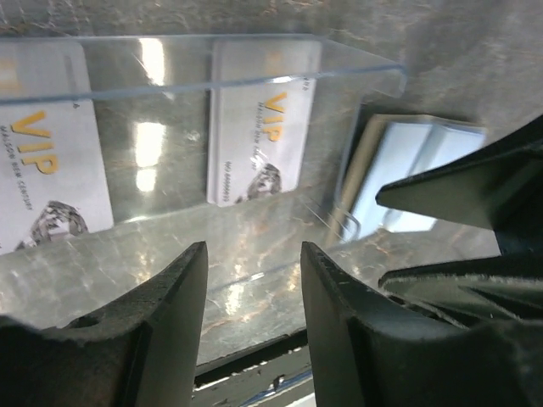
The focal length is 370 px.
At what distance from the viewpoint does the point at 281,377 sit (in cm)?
39.6

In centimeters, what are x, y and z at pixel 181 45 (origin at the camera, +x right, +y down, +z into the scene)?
(-3.9, -6.8, 15.7)

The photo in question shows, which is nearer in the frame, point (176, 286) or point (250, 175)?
point (176, 286)

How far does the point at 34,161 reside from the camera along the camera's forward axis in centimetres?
14.5

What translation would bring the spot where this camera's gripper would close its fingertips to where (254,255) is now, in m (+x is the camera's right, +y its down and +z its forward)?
(-0.005, 0.018, 0.113)

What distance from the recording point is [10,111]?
13.2cm

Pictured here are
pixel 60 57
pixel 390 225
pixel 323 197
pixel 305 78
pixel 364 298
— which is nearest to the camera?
pixel 364 298

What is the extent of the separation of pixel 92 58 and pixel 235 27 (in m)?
0.063

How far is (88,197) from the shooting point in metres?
0.166

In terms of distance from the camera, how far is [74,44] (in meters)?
0.136

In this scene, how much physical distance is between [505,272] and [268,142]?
0.126m

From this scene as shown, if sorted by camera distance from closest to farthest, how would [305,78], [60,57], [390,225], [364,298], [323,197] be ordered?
1. [364,298]
2. [60,57]
3. [305,78]
4. [323,197]
5. [390,225]

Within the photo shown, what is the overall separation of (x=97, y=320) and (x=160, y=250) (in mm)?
145

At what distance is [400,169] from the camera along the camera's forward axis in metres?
0.277

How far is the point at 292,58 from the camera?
18.2 cm

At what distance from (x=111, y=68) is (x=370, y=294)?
13.0 cm

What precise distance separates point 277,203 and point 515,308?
13.9 cm

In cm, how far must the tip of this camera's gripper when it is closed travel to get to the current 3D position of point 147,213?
7.6

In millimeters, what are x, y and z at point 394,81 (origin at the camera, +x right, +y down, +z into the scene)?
(80, -79, 240)

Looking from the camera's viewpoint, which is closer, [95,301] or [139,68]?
[139,68]

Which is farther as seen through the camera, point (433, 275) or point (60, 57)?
point (433, 275)

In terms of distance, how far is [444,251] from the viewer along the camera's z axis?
1.468 ft

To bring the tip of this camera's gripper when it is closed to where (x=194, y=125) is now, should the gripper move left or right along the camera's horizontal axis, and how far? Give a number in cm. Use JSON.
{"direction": "left", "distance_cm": 3.1}

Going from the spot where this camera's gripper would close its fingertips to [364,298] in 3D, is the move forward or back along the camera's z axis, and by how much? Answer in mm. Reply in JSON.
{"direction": "back", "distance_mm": 59}

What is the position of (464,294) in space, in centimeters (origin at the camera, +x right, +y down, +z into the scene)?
(9.0, 4.3, 17.4)

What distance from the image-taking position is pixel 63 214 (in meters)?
0.164

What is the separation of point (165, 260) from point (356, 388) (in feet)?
0.571
